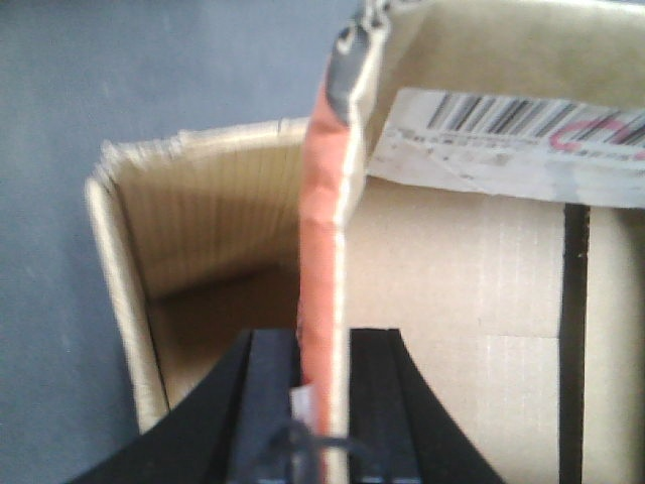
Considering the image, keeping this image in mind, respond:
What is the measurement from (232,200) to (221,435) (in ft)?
0.88

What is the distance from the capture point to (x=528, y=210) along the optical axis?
242mm

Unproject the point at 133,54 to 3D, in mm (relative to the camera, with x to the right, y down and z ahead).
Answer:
(-188, -177, 533)

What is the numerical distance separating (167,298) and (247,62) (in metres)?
0.28

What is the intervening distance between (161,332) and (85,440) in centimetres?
9.8

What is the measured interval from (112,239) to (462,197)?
170 millimetres

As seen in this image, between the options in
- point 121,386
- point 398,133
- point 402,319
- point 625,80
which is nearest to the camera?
point 625,80

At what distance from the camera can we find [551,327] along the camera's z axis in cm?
25.1

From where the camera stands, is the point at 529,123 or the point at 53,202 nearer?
the point at 529,123

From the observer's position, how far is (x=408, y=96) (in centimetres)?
13.3

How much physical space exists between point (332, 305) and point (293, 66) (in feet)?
1.66

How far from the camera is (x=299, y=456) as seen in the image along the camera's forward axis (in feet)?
0.25

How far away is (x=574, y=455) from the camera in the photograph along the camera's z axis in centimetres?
24.8

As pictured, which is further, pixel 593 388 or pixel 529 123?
pixel 593 388

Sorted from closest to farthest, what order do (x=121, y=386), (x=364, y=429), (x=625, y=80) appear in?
1. (x=364, y=429)
2. (x=625, y=80)
3. (x=121, y=386)

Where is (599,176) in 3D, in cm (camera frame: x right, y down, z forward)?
(10.6, -1.6, 18.5)

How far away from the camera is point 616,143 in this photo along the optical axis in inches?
6.06

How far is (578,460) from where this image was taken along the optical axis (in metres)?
0.25

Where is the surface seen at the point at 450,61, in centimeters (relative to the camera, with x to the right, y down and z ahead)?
(3.3, -3.7, 11.7)

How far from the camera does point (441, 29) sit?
10.9cm

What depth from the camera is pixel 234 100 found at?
1.887 feet

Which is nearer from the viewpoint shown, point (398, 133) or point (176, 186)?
point (398, 133)

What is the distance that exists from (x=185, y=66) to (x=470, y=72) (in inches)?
19.50
